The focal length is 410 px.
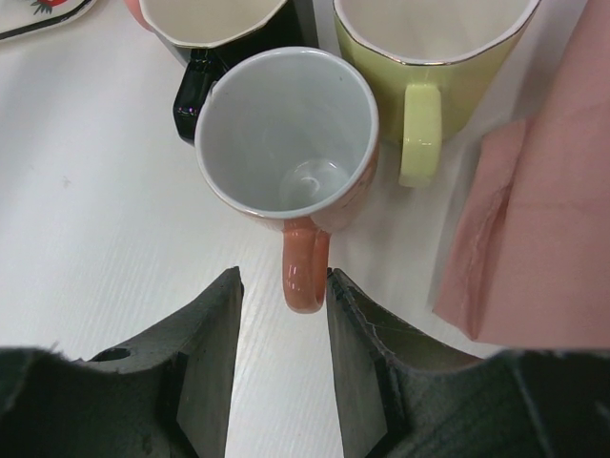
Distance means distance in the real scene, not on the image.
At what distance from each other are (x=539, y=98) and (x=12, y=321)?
0.40m

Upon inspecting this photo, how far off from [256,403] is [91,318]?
0.13 metres

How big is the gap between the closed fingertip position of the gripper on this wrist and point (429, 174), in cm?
7.7

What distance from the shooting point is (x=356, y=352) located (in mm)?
83

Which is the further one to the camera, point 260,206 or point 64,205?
point 64,205

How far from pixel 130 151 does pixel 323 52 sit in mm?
195

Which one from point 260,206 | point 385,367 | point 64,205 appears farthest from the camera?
point 64,205

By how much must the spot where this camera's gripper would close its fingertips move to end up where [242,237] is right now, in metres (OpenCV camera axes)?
(-0.034, -0.012, 0.131)

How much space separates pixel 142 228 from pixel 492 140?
236 mm

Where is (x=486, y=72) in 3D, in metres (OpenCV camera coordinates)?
(0.077, -0.066, 0.177)

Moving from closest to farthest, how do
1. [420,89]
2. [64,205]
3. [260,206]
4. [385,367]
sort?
[385,367] → [420,89] → [260,206] → [64,205]

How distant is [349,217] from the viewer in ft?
0.68

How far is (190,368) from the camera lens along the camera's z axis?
2.67 inches

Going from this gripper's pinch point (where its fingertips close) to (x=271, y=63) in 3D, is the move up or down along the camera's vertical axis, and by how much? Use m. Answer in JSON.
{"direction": "up", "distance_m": 0.094}

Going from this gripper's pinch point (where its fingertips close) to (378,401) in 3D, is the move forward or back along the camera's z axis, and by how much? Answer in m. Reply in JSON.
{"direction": "back", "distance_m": 0.085}

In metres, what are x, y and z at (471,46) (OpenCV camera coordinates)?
(0.095, -0.105, 0.239)

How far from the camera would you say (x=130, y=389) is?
0.04 m

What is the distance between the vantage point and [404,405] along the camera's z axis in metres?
0.05

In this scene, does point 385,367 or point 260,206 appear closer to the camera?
point 385,367

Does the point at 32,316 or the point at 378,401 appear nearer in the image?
the point at 378,401

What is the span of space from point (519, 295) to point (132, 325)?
0.785ft

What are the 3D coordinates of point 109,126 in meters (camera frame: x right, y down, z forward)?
(-0.157, -0.082, 0.321)

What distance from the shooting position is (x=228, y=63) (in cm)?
19.6

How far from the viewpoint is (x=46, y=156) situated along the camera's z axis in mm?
326

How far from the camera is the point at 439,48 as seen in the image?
25.7 cm

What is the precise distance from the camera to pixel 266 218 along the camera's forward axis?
172mm

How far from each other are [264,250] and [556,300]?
16.6 cm
